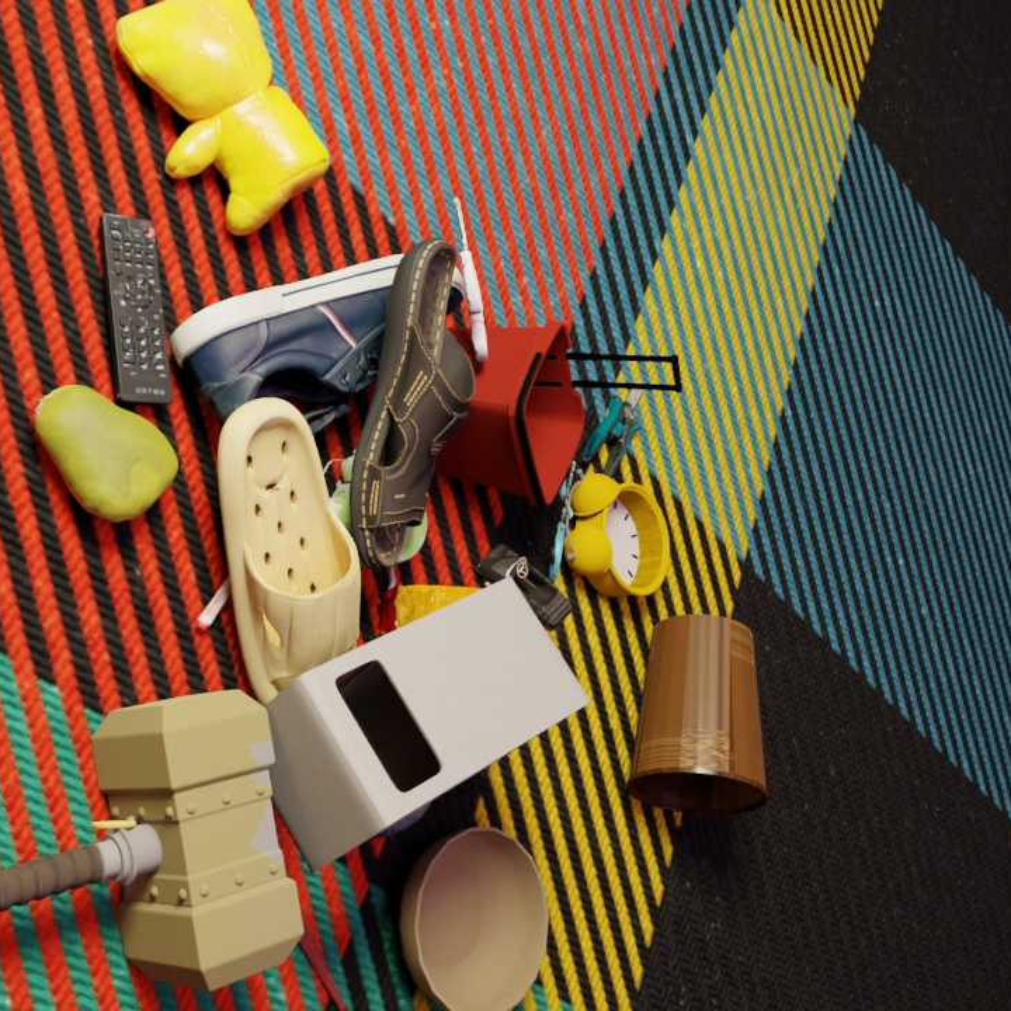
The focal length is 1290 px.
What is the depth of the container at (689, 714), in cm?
127.3
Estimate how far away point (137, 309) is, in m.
0.979
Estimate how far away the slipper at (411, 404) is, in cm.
102.2
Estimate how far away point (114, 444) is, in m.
0.911
